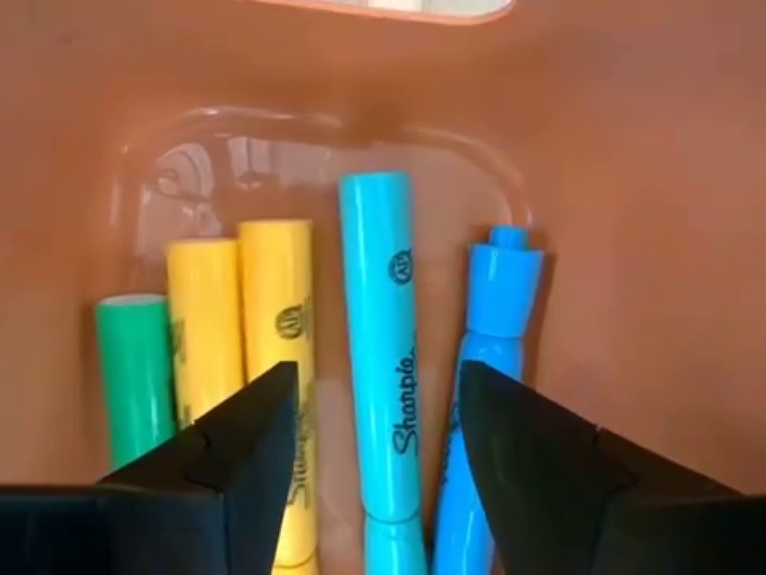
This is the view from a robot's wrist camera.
Q1. Suppose the yellow marker seen at (201, 257) is centered in the frame; which way should the camera turn to center the blue marker seen at (372, 192) instead, left or right?
1) left
2) right
A1. 2

Q2. If the picture were mirrored vertically, on which side of the yellow marker seen at (201, 257) would the blue marker seen at (372, 192) show up, left or right?
1) right
2) left
A2. 1

